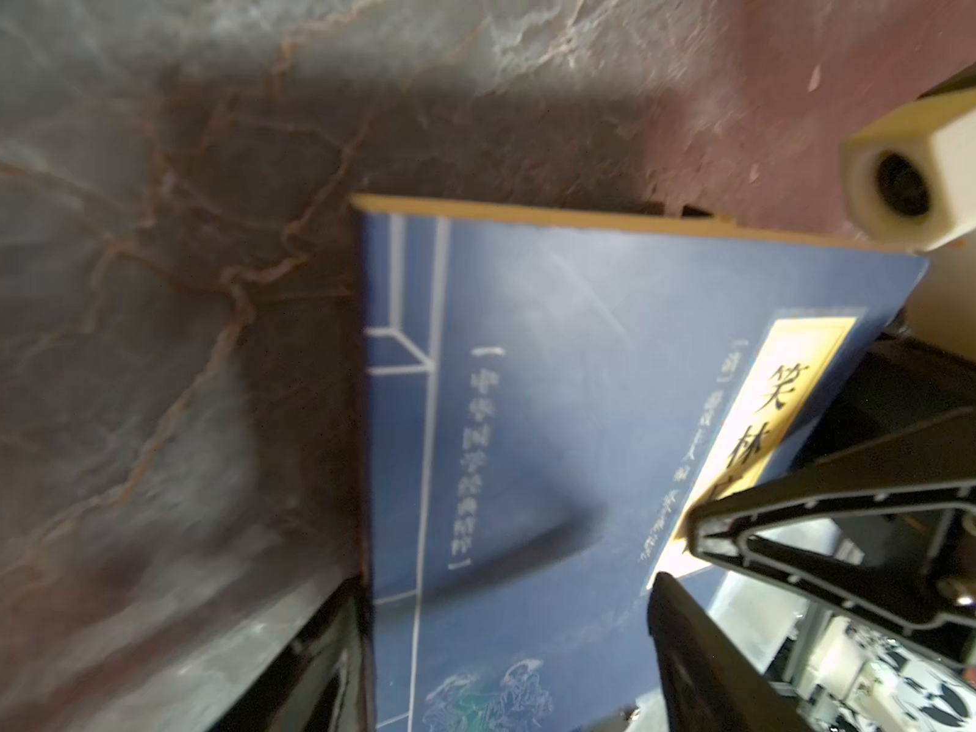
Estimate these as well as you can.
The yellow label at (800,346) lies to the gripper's right.
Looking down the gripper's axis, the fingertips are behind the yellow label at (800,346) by 4 centimeters.
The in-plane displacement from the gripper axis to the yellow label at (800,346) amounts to 8 centimeters right and 4 centimeters up.
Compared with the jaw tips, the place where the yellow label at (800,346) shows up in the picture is higher.
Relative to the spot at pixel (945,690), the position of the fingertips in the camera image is higher.
